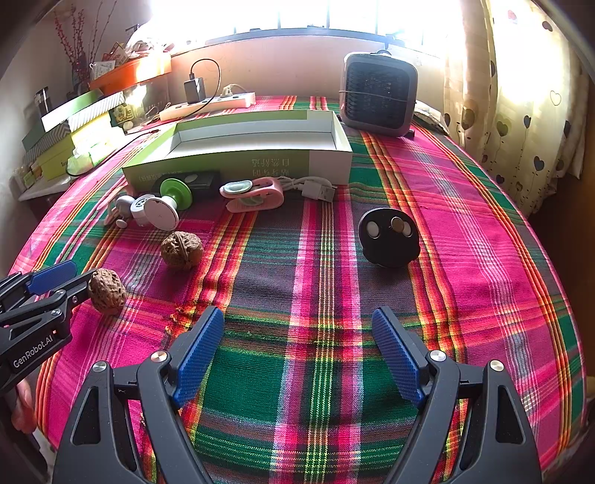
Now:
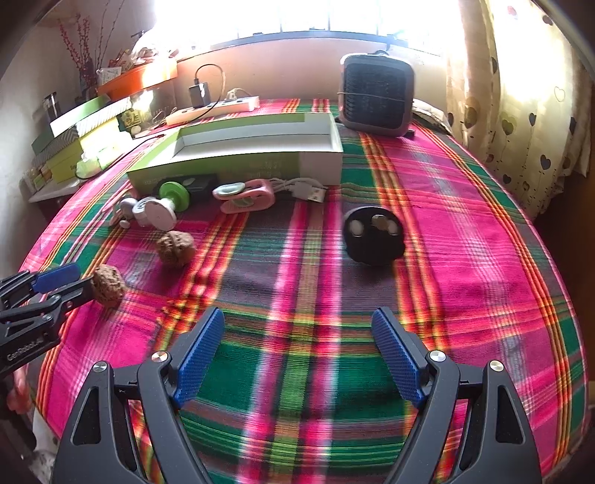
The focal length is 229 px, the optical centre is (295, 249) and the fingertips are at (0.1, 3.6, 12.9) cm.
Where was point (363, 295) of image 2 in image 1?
[380, 297]
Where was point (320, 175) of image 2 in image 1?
[330, 174]
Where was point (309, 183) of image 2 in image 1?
[318, 182]
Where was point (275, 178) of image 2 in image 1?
[283, 177]
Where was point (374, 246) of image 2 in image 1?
[391, 248]
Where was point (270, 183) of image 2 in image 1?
[279, 181]
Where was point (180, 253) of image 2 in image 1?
[187, 256]
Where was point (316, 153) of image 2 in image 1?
[326, 152]
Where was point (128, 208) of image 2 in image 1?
[125, 206]
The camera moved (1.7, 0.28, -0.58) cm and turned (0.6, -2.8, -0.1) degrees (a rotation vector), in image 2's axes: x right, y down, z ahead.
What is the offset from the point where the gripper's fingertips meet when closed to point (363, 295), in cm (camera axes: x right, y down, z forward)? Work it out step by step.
Same point in image 1: (380, 297)
Lens distortion: too large to triangulate
Depth: about 13.1 cm
Right of the camera = (x - centre x) * depth / focal length = (363 - 295) * 13.1 / 229 = 3.9 cm
Down from the camera = (y - centre y) * depth / focal length = (295 - 249) * 13.1 / 229 = 2.6 cm
From the fingertips = (right, down, depth) - fingertips = (3.9, 2.6, 13.1) - (0.1, 3.6, 12.9) = (3.8, -1.0, 0.2) cm
Between the fingers? maybe
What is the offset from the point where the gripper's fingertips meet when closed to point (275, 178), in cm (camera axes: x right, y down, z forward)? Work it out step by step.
Same point in image 1: (283, 177)
Lens distortion: small
With the camera's turn undone = (283, 177) rotated by (-0.6, 2.8, 0.1) degrees = (294, 180)
Shift in x = 294 - 275 = 19 px
Pixels from centre = 294 - 295 = -1 px
Depth = (focal length * move right - pixels from centre * move ahead) / shift = (229 * 1.7 - (-1) * (-0.58)) / 19 = (389.3 - 0.58) / 19 = 388.72 / 19 = 20.5 cm
Right of the camera: about -1.9 cm
Down from the camera: about -6.5 cm
From the fingertips = (right, down, depth) - fingertips = (-1.9, -6.5, 20.5) - (0.1, 3.6, 12.9) = (-2.0, -10.1, 7.6) cm
Between the fingers? no
